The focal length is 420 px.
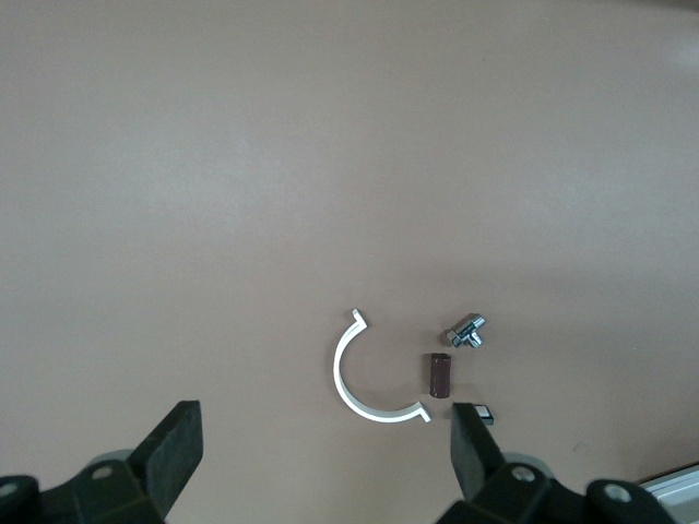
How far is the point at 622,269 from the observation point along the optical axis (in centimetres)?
63.0

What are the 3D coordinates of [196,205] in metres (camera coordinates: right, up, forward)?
(-0.228, 0.089, 0.615)

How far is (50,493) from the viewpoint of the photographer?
10.5 cm

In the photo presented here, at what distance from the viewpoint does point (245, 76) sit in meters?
0.596

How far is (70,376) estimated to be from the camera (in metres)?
0.641

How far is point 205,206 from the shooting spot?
615mm

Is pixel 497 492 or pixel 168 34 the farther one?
pixel 168 34

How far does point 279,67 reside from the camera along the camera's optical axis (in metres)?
0.595

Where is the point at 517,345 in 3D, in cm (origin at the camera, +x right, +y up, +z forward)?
(24.9, -12.0, 64.1)

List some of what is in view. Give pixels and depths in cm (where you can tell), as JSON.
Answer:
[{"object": "white half-ring", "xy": [360, 404]}, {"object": "metal fitting", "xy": [468, 330], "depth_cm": 61.8}, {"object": "brown block", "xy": [439, 374], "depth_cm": 61.9}]

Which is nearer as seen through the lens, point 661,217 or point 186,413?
point 186,413

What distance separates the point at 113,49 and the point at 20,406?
552 mm

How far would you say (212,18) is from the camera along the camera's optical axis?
0.587 meters

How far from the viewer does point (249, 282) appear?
24.69 inches

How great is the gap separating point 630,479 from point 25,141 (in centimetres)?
105.0

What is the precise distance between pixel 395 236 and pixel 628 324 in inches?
15.03

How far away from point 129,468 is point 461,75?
2.044 ft
